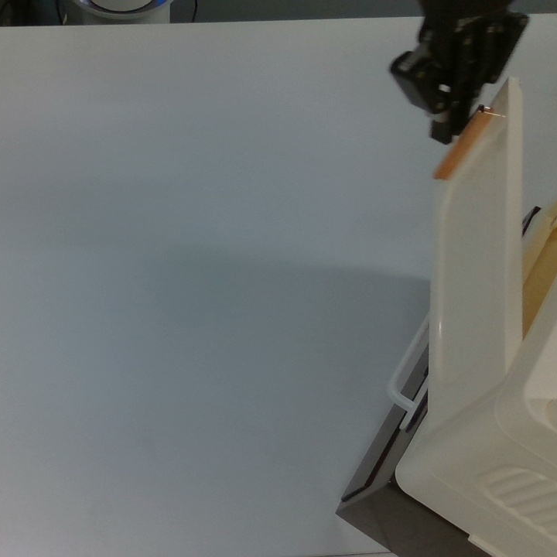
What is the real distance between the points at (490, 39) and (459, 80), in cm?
3.8
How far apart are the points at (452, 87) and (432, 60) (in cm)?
2.8
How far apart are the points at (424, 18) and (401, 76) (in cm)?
4.6
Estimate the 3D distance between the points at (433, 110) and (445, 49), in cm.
5.2
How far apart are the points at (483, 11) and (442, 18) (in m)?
0.030
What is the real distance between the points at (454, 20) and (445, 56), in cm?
2.8
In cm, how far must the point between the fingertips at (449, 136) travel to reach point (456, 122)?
1.3
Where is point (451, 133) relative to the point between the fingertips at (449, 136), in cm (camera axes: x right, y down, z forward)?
-0.5, 0.1, -1.8
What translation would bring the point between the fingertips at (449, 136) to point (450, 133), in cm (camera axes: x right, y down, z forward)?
-0.6, 0.1, -1.9
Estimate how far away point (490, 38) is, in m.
0.552
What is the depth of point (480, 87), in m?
0.591
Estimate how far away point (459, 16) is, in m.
0.518
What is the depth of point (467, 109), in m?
0.601
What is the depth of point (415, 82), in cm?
54.6
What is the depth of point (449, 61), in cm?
55.5
